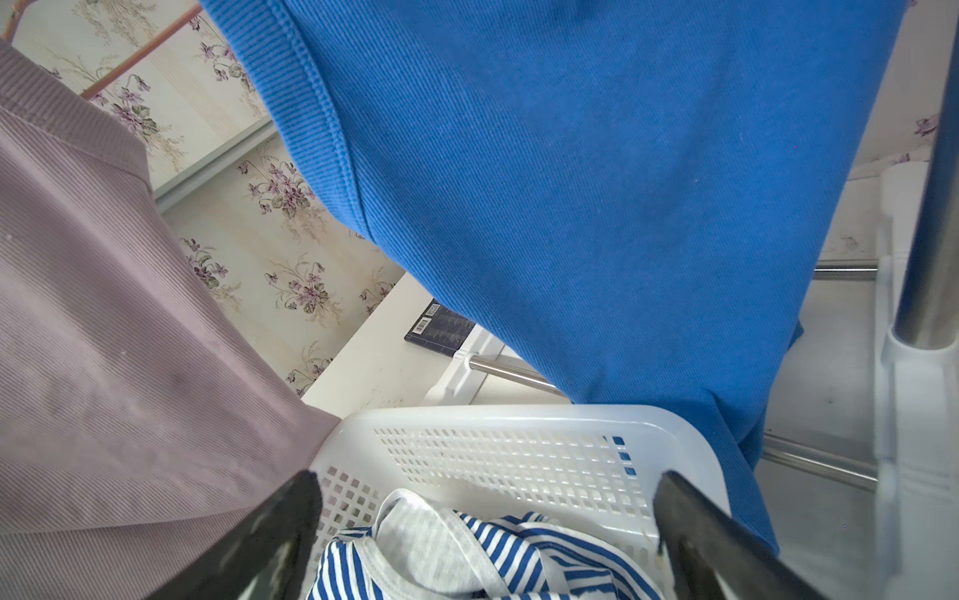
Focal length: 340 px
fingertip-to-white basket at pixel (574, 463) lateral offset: 6 cm right.
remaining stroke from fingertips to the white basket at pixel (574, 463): 10 cm.
